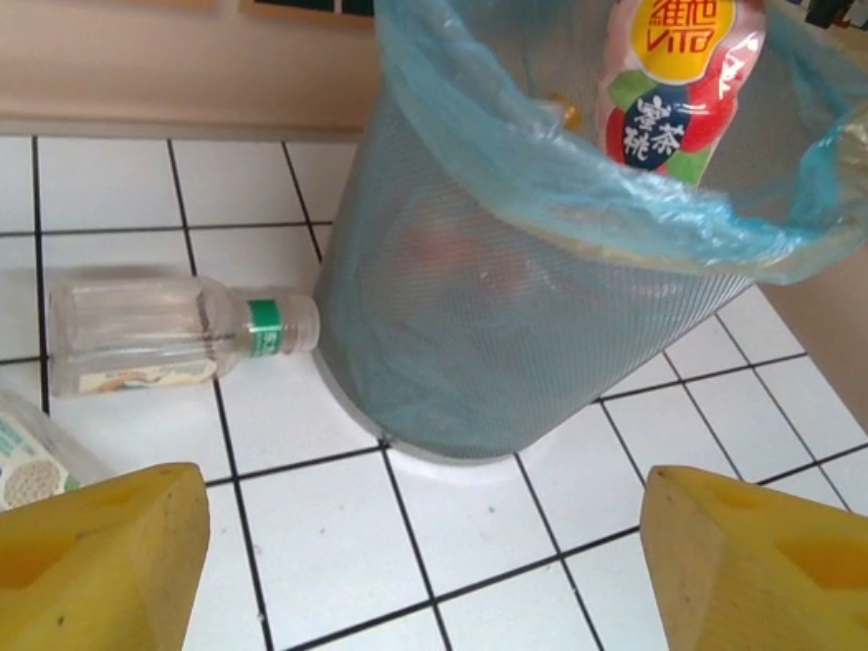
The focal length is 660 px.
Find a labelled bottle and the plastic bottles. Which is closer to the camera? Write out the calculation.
Labelled bottle: at (680, 73), depth ≈ 27.6 cm
Plastic bottles: at (171, 334), depth ≈ 38.3 cm
Depths: 27.6 < 38.3
Answer: labelled bottle
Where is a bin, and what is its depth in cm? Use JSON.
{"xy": [435, 288], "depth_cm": 32.6}
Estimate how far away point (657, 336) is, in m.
0.324
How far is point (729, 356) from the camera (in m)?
0.634
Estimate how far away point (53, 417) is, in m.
0.383
